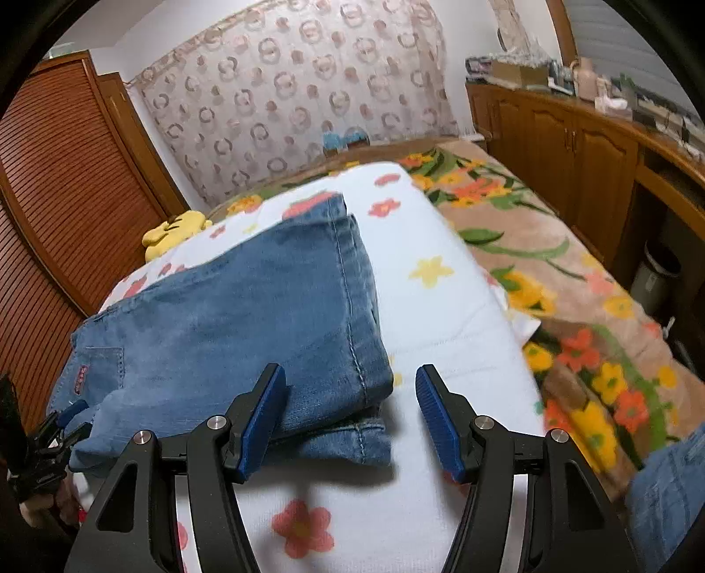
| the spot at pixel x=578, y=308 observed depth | 36 cm |
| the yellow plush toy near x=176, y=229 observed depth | 101 cm |
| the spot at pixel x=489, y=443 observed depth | 6 cm |
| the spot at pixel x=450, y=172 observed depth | 85 cm |
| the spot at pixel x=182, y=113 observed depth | 149 cm |
